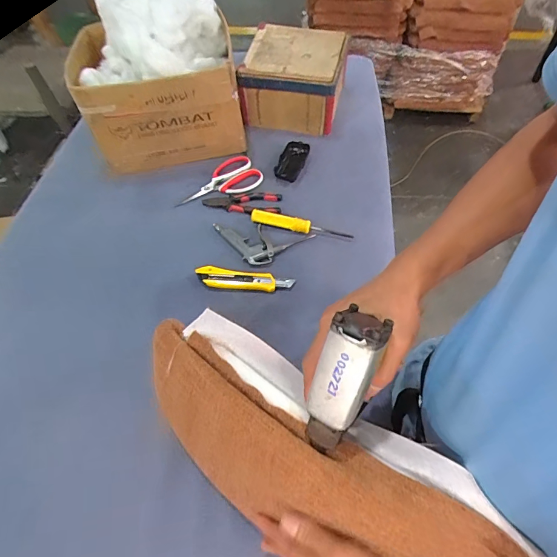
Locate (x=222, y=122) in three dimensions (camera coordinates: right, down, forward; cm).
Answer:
(-11.4, -32.1, 76.9)

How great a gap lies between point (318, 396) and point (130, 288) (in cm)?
60.5

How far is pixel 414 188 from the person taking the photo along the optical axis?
1780 millimetres

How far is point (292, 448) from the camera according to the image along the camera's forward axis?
1.083 feet

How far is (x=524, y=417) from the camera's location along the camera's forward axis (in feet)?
0.809

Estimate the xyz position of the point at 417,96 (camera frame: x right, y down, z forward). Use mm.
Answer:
(683, -897, 1806)

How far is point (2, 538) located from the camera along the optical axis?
2.444 ft

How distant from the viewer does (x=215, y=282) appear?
0.651 m

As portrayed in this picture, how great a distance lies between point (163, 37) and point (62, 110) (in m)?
1.374

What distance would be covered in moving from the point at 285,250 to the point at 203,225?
0.177 metres

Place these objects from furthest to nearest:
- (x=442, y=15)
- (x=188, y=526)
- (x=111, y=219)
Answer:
(x=442, y=15), (x=188, y=526), (x=111, y=219)

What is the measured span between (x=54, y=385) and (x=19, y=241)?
1.027 ft

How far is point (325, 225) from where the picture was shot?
0.702 metres

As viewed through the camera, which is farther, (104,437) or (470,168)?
(470,168)

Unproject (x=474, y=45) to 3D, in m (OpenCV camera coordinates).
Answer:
(0.859, -1.020, 1.598)

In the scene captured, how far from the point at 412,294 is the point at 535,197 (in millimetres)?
139

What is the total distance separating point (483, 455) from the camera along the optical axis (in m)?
0.295

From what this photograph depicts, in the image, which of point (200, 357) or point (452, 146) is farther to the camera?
point (452, 146)

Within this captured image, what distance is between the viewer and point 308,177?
78.9cm

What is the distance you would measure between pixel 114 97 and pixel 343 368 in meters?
0.674

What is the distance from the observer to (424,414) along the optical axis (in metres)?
0.397

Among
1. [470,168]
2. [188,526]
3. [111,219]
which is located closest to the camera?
[111,219]

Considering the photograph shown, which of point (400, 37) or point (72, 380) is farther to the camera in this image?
point (400, 37)
